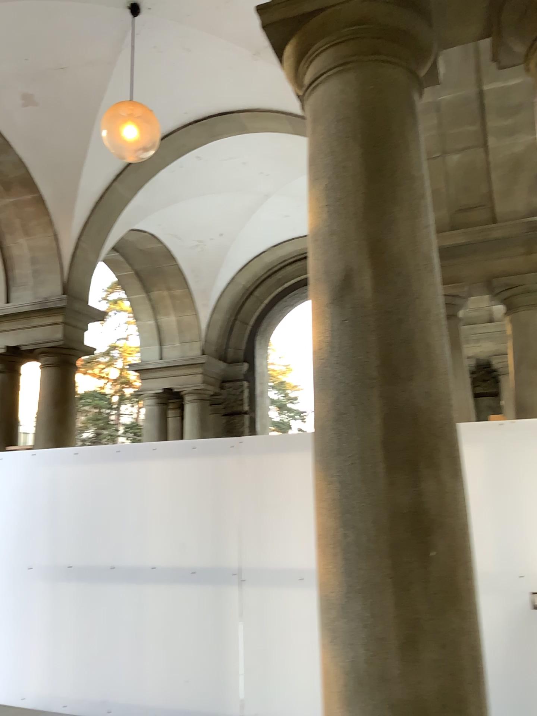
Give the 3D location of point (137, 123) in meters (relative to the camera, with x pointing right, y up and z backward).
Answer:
(-0.88, 1.54, -4.03)

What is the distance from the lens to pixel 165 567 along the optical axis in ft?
15.3

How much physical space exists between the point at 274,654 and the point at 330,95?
384 cm

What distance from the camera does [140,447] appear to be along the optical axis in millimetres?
4996

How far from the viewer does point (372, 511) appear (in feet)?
4.75

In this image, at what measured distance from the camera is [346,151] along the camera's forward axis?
168 centimetres

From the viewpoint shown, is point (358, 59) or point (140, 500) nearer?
point (358, 59)

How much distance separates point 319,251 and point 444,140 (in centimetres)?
337

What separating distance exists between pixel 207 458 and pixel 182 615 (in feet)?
3.91

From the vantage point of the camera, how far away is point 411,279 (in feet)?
5.20

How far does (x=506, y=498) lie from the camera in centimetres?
394

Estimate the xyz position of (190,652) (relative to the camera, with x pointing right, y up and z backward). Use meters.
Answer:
(-0.58, -2.26, -4.46)

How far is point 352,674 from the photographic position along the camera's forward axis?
1.41 meters

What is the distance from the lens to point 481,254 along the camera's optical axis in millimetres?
4418

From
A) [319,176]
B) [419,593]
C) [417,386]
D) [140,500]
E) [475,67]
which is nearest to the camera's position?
[419,593]

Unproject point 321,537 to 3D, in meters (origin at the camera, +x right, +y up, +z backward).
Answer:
(0.14, -0.49, -1.55)

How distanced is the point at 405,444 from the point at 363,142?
33.2 inches

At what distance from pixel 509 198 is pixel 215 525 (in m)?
3.33

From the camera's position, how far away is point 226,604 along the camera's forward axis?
4457 millimetres

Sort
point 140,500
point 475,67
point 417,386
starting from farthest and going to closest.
point 140,500 → point 475,67 → point 417,386

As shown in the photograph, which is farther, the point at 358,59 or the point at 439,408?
the point at 358,59

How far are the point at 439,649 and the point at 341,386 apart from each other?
2.14ft

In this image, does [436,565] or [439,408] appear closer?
[436,565]
